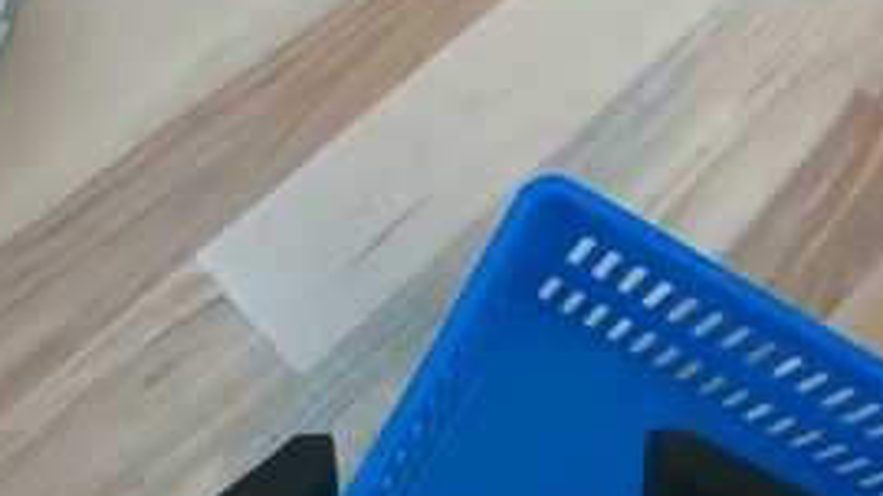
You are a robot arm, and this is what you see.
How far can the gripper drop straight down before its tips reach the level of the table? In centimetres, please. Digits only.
17.0

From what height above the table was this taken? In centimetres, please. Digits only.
27.9

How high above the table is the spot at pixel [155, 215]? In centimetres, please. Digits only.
0.0

